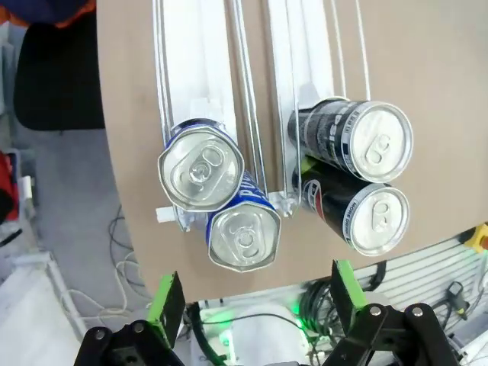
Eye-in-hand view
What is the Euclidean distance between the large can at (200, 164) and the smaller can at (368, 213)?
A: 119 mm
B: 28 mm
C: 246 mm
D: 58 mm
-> A: 119 mm
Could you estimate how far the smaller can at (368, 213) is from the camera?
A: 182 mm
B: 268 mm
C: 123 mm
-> A: 182 mm
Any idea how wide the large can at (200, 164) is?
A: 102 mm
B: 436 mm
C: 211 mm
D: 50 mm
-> D: 50 mm
